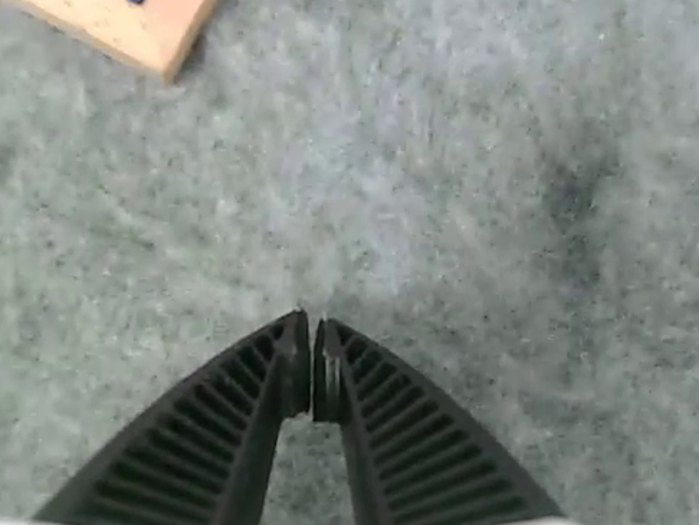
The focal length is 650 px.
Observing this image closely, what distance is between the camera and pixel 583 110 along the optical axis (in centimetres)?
15.0

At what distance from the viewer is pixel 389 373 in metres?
0.112

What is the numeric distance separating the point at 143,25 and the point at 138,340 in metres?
0.060

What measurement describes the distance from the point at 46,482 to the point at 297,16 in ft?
0.342

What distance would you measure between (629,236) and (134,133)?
11.1cm

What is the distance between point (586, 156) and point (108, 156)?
0.104 metres

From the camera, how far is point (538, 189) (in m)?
0.148

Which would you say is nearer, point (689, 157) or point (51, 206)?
point (51, 206)

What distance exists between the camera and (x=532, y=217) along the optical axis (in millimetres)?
148

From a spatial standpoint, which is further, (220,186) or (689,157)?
(689,157)

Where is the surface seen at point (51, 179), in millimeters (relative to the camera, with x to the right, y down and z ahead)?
(-58, -16, 125)

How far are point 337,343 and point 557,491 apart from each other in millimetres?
68

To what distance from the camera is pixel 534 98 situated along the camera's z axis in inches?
5.80

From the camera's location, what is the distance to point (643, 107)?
152 millimetres

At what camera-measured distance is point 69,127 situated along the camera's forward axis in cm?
12.5

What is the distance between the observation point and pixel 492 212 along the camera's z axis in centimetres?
14.5

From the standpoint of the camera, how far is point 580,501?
150 millimetres

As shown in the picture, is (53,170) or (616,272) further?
(616,272)

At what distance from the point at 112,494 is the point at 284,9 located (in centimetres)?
9.7

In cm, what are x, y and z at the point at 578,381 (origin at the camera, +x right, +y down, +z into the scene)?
(5.1, 2.7, 15.0)

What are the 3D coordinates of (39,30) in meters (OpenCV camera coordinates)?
(-0.060, -0.045, 0.124)
